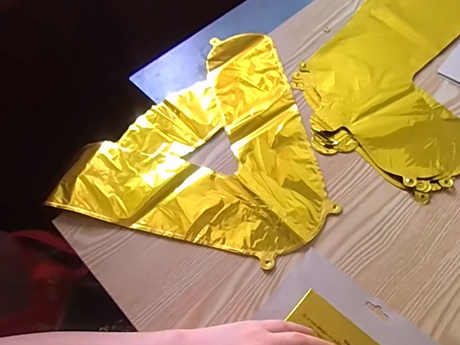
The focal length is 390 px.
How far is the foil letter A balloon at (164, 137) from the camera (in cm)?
51.4
